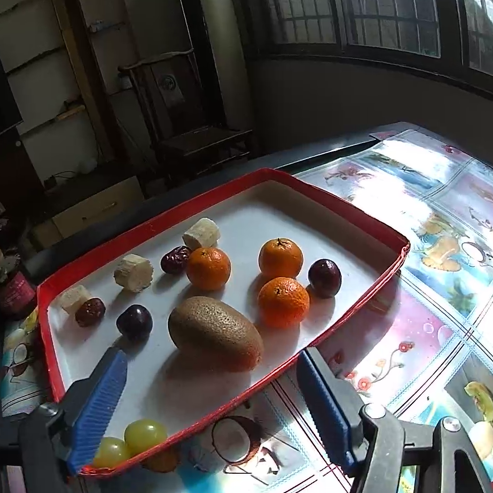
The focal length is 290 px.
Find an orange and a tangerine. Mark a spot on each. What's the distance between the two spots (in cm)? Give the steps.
Orange: at (282, 298), depth ≈ 18.4 cm
Tangerine: at (280, 258), depth ≈ 21.5 cm
Difference in the image plane ≈ 2.9 cm
Depth difference = 21.5 - 18.4 = 3.1 cm
Straight-line distance = √(difference in the image plane² + depth difference²) = √(2.9² + 3.1²) = 4.2 cm
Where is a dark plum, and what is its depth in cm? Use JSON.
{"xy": [324, 275], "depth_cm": 20.1}
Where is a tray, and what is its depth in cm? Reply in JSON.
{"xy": [264, 205], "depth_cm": 31.5}
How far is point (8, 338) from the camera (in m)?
0.248
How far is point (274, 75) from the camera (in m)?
1.452
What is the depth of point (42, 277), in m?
0.302
